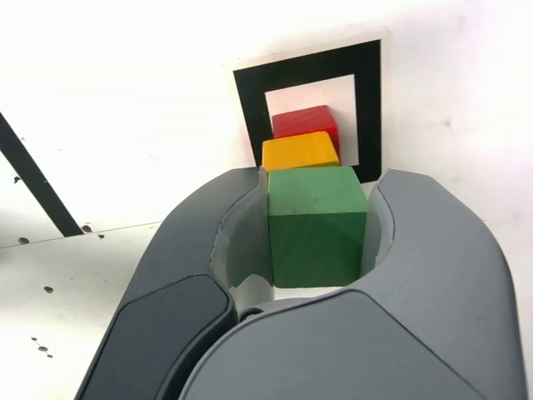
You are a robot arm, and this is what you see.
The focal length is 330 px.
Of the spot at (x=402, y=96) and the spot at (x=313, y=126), the spot at (x=402, y=96) is lower.
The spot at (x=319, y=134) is 4 cm above the work surface.
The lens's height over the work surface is 23 cm.
